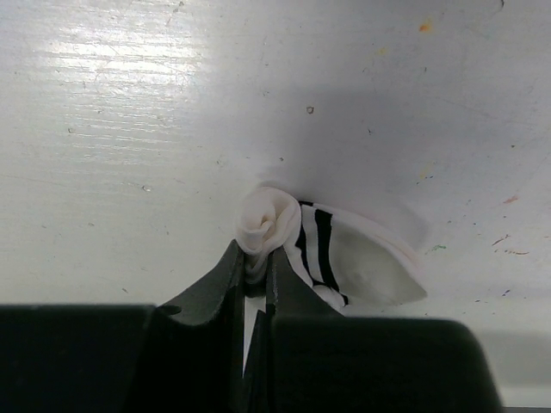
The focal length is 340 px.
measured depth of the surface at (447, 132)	12.8 cm
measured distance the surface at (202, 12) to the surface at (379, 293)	15.8 cm
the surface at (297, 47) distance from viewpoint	10.7 cm
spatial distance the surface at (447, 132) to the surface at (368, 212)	4.7 cm
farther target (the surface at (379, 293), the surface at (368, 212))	the surface at (379, 293)
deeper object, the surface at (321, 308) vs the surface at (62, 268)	the surface at (62, 268)
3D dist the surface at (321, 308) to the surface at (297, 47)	8.0 cm
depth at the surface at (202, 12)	10.0 cm
